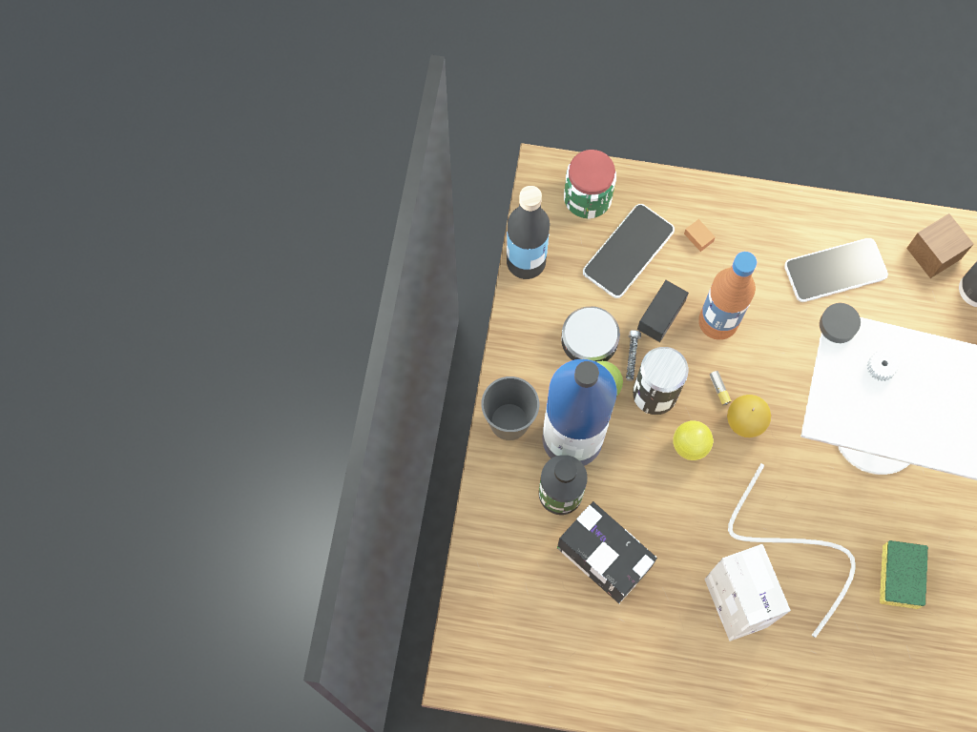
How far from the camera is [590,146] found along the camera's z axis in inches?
124.66

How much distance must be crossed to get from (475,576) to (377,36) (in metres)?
1.673

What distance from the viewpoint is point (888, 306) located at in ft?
6.917

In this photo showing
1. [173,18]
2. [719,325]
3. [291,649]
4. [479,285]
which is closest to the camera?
[719,325]

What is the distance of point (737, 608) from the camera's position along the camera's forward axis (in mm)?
1835

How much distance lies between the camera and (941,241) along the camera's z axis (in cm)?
207.7

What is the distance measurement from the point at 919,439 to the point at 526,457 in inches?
21.46

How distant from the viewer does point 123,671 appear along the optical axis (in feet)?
9.192

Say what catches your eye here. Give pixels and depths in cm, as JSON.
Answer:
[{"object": "bottle", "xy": [729, 298], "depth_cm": 194.9}, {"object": "cap", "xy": [840, 322], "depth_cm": 188.7}]

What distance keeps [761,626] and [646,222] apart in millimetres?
633

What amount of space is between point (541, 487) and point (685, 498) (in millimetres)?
222

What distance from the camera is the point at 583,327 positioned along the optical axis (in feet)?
6.759

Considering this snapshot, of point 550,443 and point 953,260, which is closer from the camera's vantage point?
point 550,443

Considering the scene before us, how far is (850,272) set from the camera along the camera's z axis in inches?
83.34

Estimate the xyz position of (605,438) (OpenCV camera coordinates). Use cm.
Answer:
(17.0, 10.6, 204.4)

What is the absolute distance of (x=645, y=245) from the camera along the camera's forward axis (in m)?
2.130

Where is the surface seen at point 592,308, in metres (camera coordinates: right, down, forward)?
(0.152, -0.085, 2.070)

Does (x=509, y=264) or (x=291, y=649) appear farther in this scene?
(x=291, y=649)
